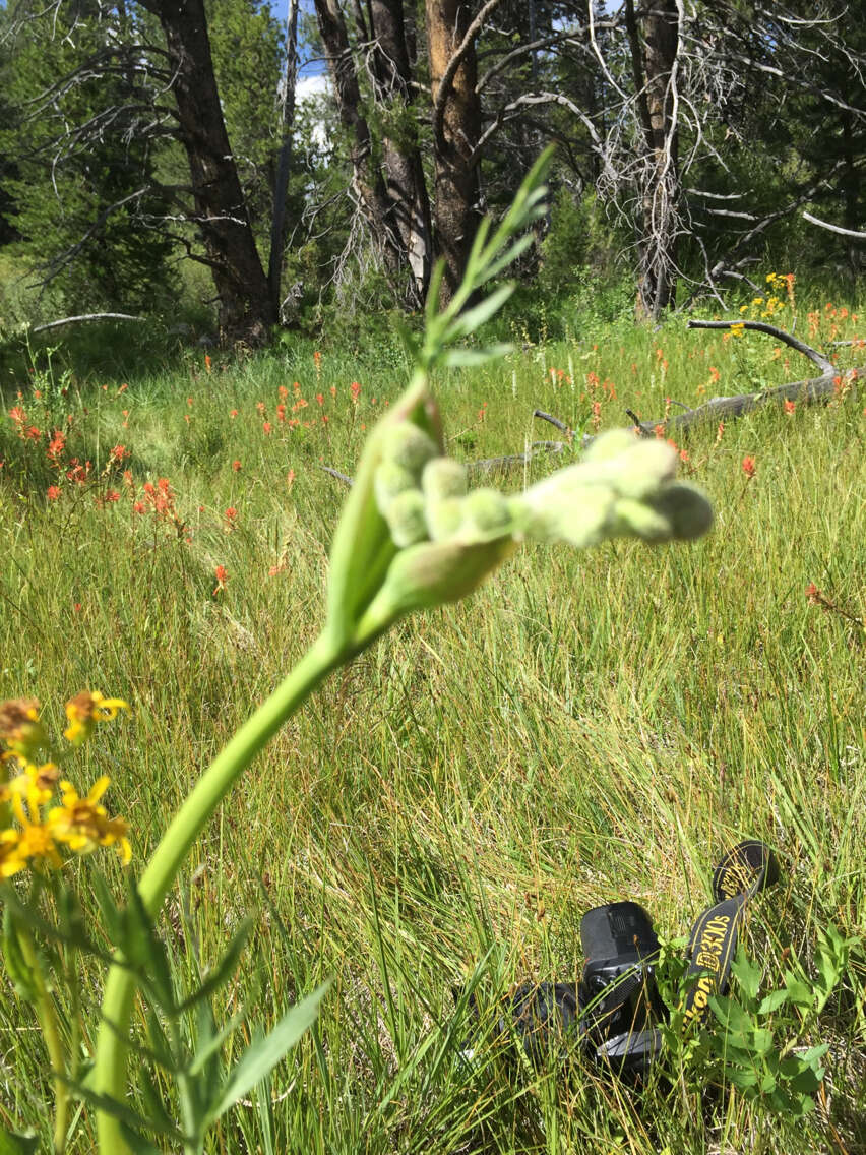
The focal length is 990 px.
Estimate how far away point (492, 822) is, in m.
1.035
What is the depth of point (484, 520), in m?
0.362
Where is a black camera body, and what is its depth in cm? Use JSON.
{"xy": [596, 999], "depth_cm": 75.2}
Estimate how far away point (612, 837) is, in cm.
100.6
